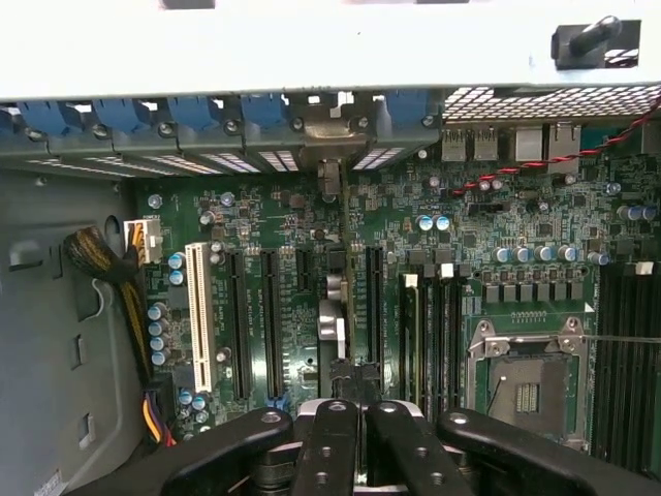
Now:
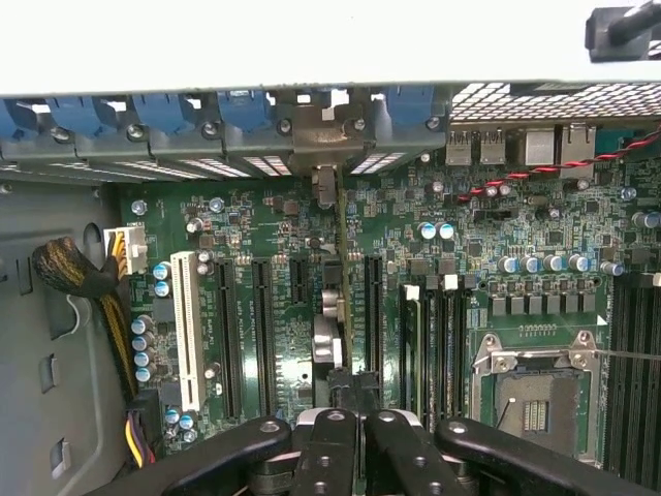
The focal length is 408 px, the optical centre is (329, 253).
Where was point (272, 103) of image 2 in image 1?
[286, 103]
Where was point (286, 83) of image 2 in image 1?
[304, 86]
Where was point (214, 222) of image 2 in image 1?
[225, 215]
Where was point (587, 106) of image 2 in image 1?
[570, 107]
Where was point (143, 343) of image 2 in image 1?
[158, 328]
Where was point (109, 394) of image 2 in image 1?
[128, 376]
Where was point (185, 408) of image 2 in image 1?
[198, 390]
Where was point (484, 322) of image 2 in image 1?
[479, 310]
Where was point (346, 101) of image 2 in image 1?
[351, 101]
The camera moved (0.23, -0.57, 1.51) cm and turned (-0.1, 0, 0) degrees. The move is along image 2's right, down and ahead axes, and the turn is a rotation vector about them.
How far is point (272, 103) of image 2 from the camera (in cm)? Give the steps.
Same point in image 1: (286, 103)
Lens distortion: small
Without the rotation = (286, 103) rotated by (0.1, 0, 0) degrees = (286, 102)
Disparity in x = 286 - 272 = 14 px
Pixels from centre = 286 - 329 = -43 px
Depth = (focal length * move right - pixels from centre * move ahead) / disparity = (408 * 0.23 - (-43) * 1.51) / 14 = (93.84 - (-64.93)) / 14 = 158.77 / 14 = 11.3 cm
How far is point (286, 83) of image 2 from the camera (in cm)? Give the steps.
Same point in image 1: (304, 86)
Lens distortion: small
Without the rotation = (304, 86) rotated by (0.1, 0, 0) degrees = (304, 85)
Disparity in x = 304 - 286 = 18 px
Pixels from centre = 304 - 329 = -25 px
Depth = (focal length * move right - pixels from centre * move ahead) / disparity = (408 * 0.23 - (-25) * 1.51) / 18 = (93.84 - (-37.75)) / 18 = 131.59 / 18 = 7.3 cm
